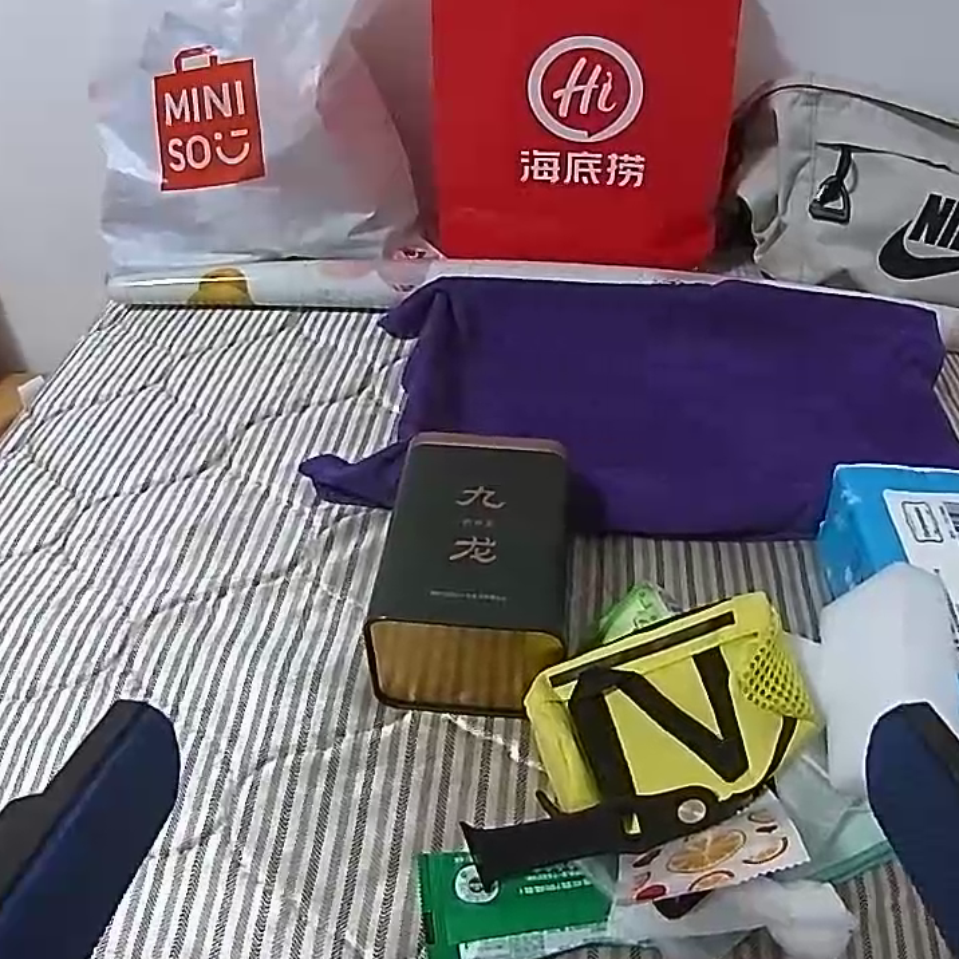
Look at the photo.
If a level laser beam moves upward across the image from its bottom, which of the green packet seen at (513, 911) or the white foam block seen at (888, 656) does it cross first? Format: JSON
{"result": "the green packet"}
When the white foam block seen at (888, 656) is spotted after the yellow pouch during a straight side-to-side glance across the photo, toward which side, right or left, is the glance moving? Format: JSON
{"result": "right"}
